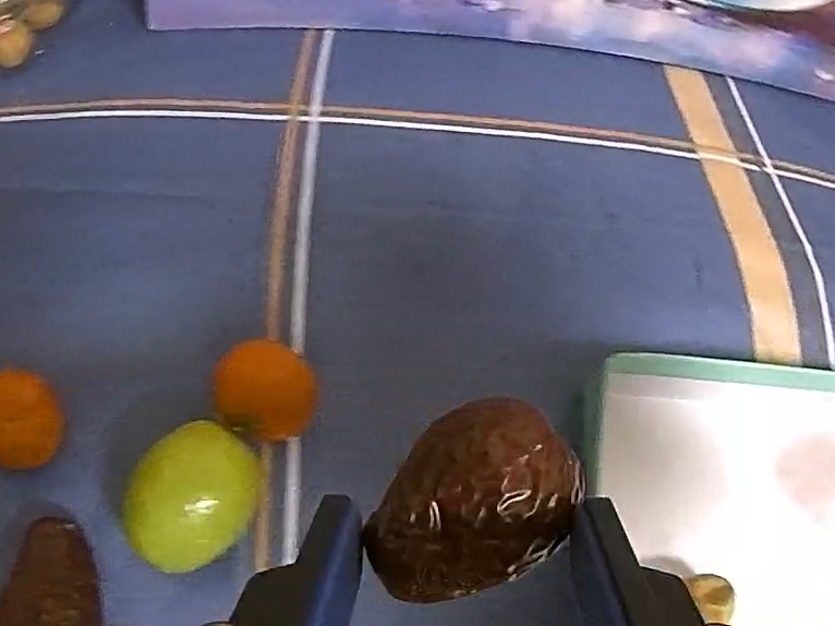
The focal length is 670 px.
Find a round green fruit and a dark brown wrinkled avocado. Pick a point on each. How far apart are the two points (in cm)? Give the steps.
Round green fruit: at (189, 506), depth ≈ 18.3 cm
Dark brown wrinkled avocado: at (480, 502), depth ≈ 10.7 cm
Difference across the image ≈ 8.7 cm
Depth difference = 18.3 - 10.7 = 7.6 cm
Total distance = sqrt(difference across the image^2 + depth difference^2) = sqrt(8.7^2 + 7.6^2) = 11.6 cm
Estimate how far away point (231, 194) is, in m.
0.265
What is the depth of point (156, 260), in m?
0.246
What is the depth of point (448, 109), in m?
0.305
